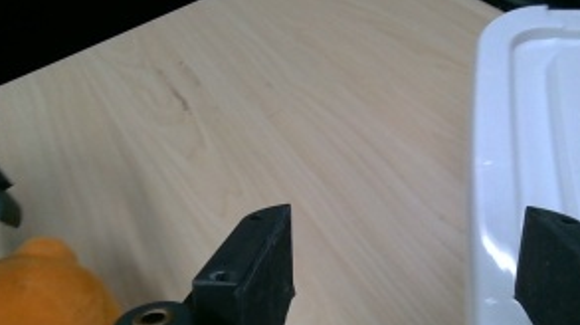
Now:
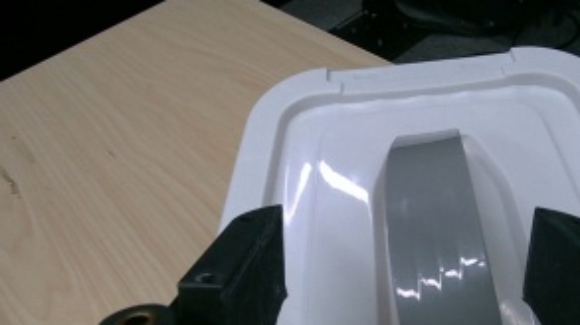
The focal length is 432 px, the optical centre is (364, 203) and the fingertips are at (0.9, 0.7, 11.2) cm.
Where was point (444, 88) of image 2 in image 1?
out of view
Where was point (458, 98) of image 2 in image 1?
out of view
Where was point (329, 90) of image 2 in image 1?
[552, 24]
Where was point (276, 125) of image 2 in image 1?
[507, 49]
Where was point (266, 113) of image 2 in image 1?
[496, 38]
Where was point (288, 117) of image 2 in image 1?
[513, 45]
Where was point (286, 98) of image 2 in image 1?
[512, 27]
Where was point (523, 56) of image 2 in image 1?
out of view
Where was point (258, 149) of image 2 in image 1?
[495, 66]
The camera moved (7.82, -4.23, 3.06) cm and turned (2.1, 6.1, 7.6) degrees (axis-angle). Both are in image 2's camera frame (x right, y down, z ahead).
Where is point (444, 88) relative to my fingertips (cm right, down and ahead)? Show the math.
Match in image 1: out of view, so can't triangulate
Estimated depth ≈ 21.0 cm
Right of the camera = (x - centre x) * depth / focal length = (444 - 364) * 21.0 / 432 = 3.9 cm
Down from the camera = (y - centre y) * depth / focal length = (88 - 203) * 21.0 / 432 = -5.6 cm
Offset = (right, down, depth) - fingertips = (3.9, -5.6, 21.0) - (0.9, 0.7, 11.2) = (3.0, -6.3, 9.8) cm
Would closing now pinch that exact spot? no
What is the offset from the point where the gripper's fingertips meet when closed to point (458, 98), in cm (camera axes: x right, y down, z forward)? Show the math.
Match in image 1: out of view, so can't triangulate
Estimated depth ≈ 21.3 cm
Right of the camera = (x - centre x) * depth / focal length = (458 - 364) * 21.3 / 432 = 4.6 cm
Down from the camera = (y - centre y) * depth / focal length = (98 - 203) * 21.3 / 432 = -5.2 cm
Offset = (right, down, depth) - fingertips = (4.6, -5.2, 21.3) - (0.9, 0.7, 11.2) = (3.7, -5.9, 10.1) cm
Would closing now pinch that exact spot? no
